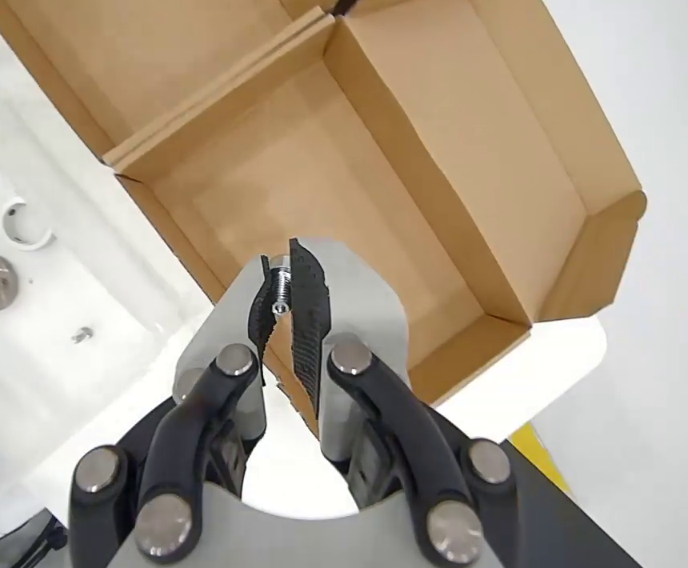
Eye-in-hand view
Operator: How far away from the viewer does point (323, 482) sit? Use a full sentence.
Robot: The camera is separated from point (323, 482) by 421mm.
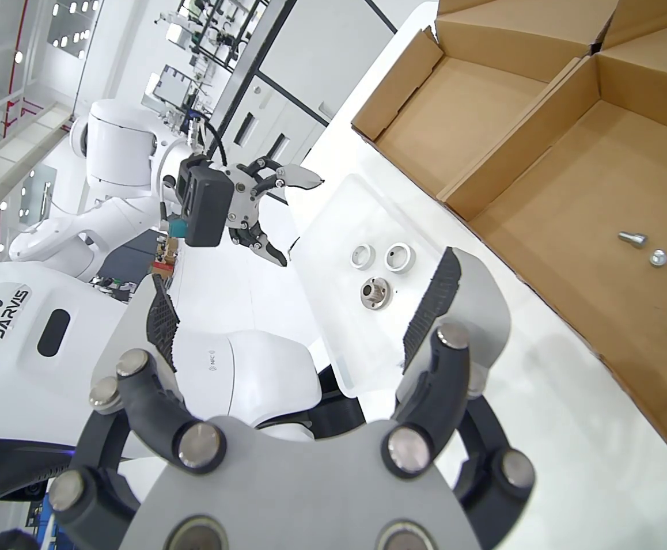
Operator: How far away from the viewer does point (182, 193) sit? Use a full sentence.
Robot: The camera is separated from point (182, 193) by 263mm.
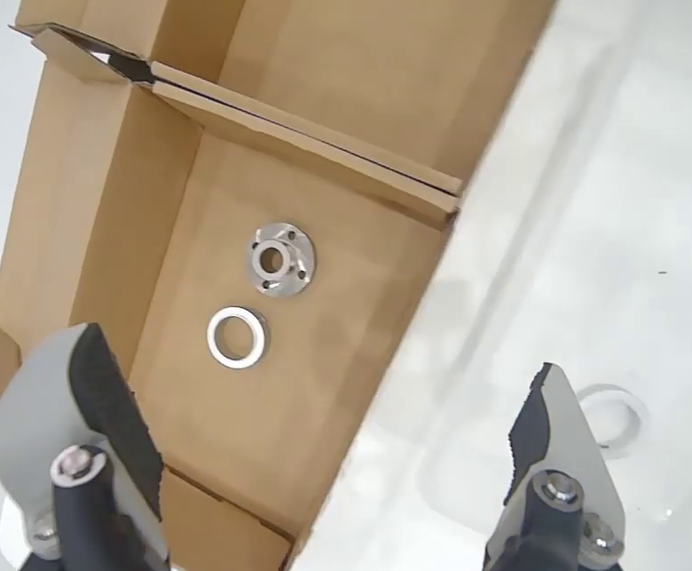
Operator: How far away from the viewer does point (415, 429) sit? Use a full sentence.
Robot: The camera is separated from point (415, 429) by 315mm.
